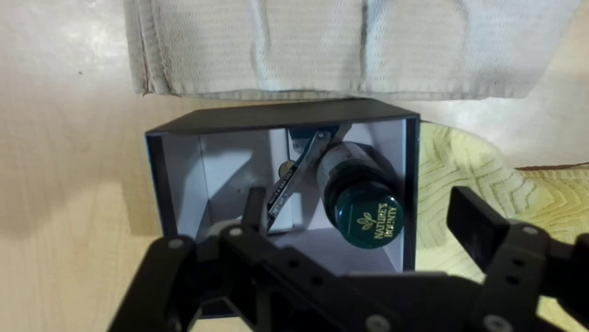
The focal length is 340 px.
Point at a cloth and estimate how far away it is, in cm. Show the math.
Position in the image: (426, 50)
Endpoints: (129, 50), (554, 50)
Size in pixels = 554 − 129 = 425 px
Real size ≈ 33.7 cm
Depth = focal length × real size ÷ size in pixels = 340 × 33.7 ÷ 425 = 27.0 cm
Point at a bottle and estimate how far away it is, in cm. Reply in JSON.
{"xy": [362, 206], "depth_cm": 19.6}
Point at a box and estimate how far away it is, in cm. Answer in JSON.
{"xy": [219, 149], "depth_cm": 29.1}
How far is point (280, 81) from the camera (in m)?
0.27
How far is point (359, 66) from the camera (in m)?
0.27
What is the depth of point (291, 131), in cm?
27.9
